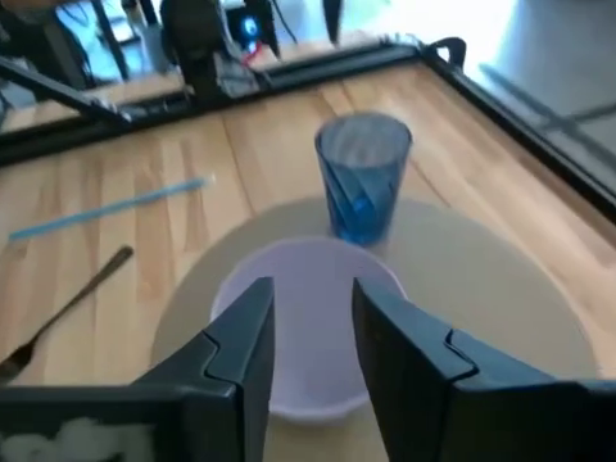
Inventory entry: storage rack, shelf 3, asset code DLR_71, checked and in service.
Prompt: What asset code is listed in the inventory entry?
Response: DLR_71

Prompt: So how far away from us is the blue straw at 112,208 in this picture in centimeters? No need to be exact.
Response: 52 centimetres

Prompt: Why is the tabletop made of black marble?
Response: It isn't black marble; the tabletop is light-coloured wood.

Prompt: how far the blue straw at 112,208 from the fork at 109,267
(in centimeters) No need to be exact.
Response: 10 centimetres

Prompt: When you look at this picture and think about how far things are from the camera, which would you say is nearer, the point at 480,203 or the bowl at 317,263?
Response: the bowl at 317,263

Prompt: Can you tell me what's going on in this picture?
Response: A dark two-fingered gripper is over a wooden table that holds a pale purple dish and a blue see-through cup on a round beige mat, with a utensil and a thin blue stick off to the left.

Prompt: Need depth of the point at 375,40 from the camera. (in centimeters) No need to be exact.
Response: 74 centimetres

